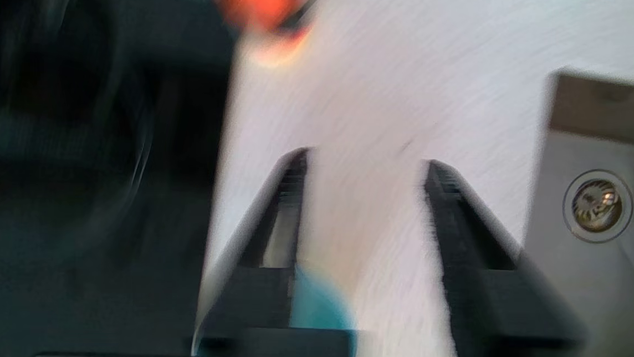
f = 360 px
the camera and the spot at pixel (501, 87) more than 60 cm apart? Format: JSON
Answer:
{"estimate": false}
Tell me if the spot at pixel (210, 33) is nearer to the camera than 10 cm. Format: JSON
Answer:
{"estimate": false}
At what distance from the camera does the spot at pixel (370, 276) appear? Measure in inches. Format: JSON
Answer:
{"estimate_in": 11.8}
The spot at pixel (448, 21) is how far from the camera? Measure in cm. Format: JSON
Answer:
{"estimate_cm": 29.5}
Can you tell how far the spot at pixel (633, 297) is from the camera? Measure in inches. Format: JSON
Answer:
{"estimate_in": 21.0}
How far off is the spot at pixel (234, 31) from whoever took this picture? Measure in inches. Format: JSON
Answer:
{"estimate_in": 11.8}
